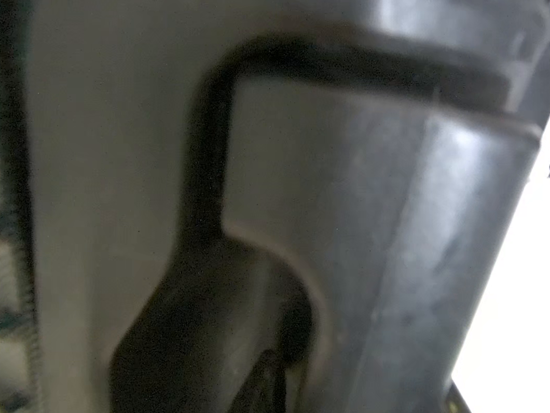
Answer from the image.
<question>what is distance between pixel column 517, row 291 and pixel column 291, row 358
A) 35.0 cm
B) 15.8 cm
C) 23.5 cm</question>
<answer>C)</answer>
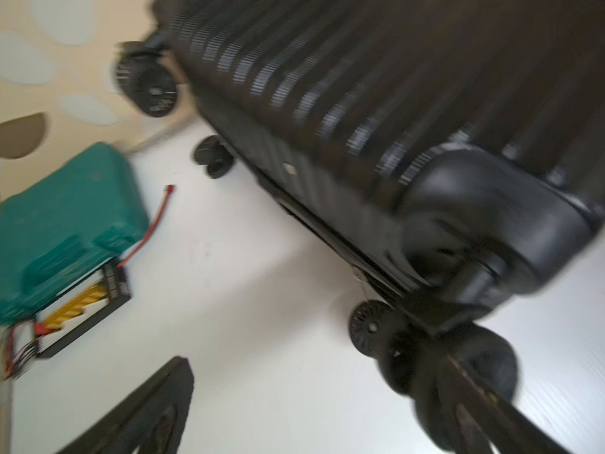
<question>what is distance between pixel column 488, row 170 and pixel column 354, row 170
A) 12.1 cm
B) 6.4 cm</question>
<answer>B)</answer>
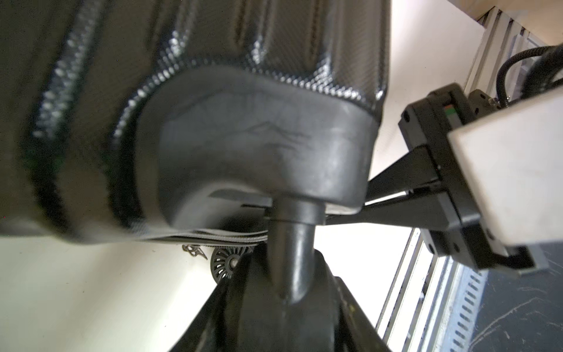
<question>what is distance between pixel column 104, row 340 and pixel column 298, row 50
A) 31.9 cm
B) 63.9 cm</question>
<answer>A)</answer>
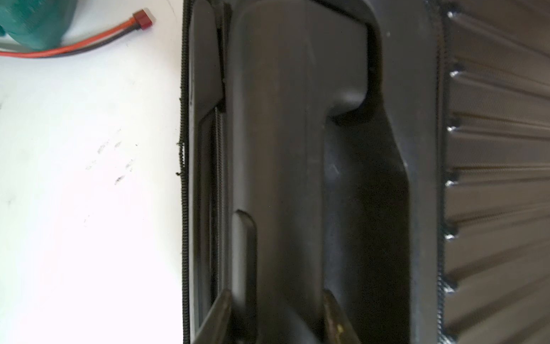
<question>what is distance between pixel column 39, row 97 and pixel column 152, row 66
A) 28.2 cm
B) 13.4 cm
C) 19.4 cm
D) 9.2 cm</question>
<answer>D)</answer>
